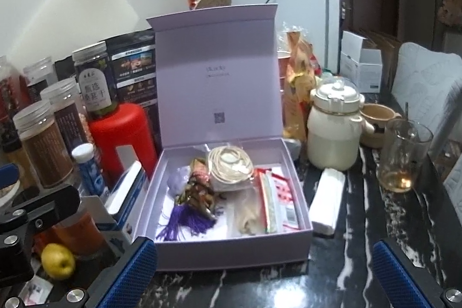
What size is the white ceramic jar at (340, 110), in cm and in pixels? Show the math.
Actual size ≈ 16.0 cm
Edges: (339, 170), (341, 78)
Apparent size = sqrt((341 - 339)^2 + (170 - 78)^2) = 92 px
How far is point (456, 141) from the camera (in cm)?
152.8
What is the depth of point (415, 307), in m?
0.07
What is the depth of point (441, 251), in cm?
30.8
